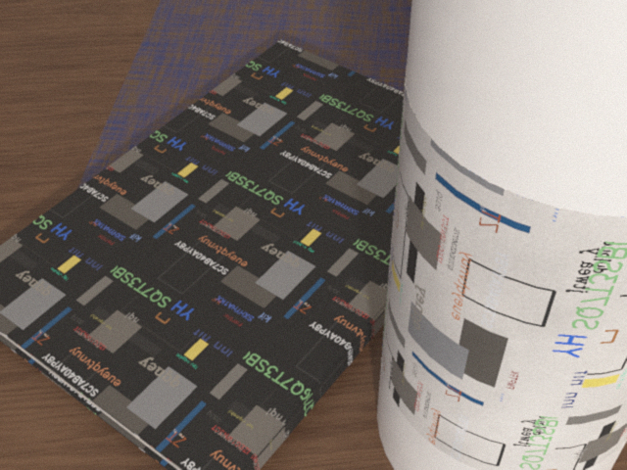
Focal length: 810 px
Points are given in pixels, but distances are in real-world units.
> I want to know how far the spot at <596, 167> is from the spot at <549, 70>. Roughly is fine.
2 centimetres
> the depth at the spot at <299, 289>? Roughly is fine.
33 centimetres
> need distance the spot at <395, 446> to the spot at <329, 55>
Roughly is fine.
26 centimetres
> Need depth of the spot at <549, 70> from the camera. Roughly is fine.
14 centimetres
